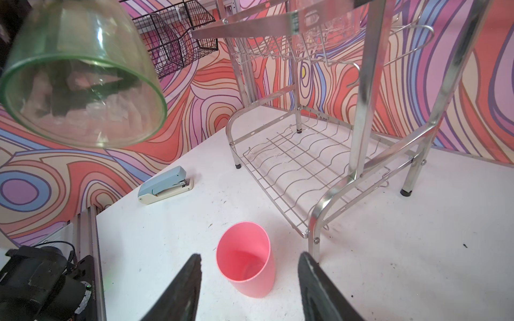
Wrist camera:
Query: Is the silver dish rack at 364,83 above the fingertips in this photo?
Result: Yes
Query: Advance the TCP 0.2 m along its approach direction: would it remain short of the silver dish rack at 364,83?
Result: No
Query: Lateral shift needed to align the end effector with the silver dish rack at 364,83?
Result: Right by 0.107 m
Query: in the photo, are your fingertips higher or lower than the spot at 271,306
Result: Higher
